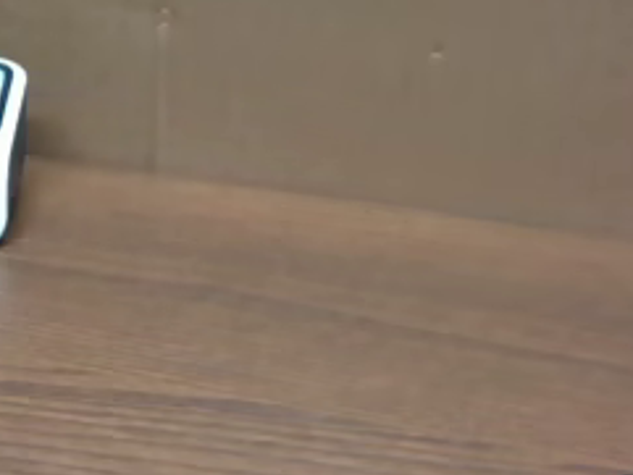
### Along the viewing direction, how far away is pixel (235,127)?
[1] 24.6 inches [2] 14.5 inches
1

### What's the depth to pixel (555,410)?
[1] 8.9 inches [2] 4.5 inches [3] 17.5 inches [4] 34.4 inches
3

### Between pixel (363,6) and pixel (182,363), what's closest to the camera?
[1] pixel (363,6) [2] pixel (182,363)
2

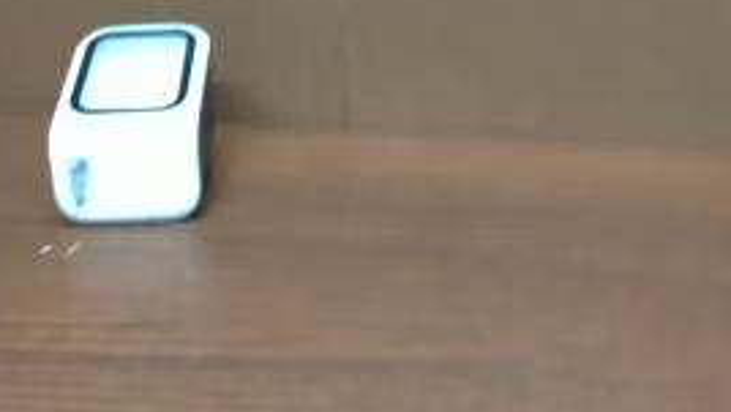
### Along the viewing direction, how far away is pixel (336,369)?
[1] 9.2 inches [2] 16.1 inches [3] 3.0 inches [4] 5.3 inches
2

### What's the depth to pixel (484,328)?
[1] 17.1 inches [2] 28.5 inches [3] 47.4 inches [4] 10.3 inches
1

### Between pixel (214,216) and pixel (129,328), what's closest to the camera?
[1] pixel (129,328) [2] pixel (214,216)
1

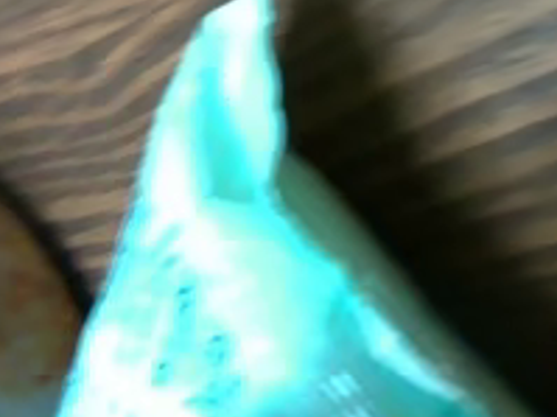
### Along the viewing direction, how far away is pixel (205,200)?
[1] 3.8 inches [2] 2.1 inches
1

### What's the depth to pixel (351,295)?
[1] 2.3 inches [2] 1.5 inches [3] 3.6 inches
3

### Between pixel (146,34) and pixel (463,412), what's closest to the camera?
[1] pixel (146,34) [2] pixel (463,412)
2

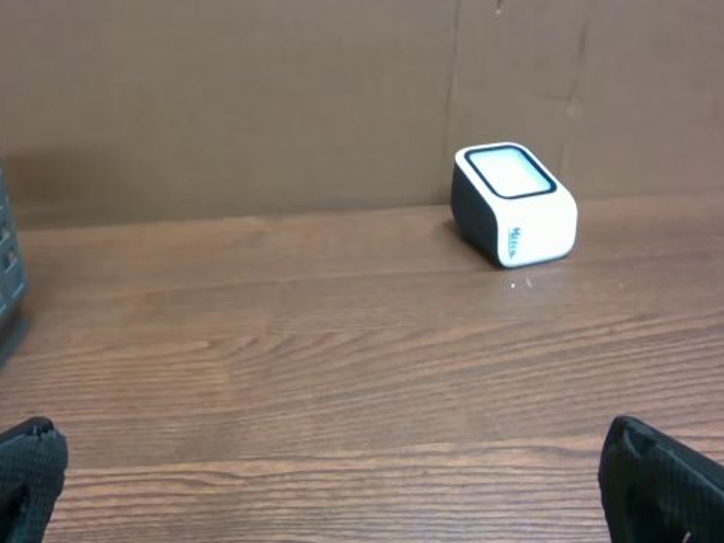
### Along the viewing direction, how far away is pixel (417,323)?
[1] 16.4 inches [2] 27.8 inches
1

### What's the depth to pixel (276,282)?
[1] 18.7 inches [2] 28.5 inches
1

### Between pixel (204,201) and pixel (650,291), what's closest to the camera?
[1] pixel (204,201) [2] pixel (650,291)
2

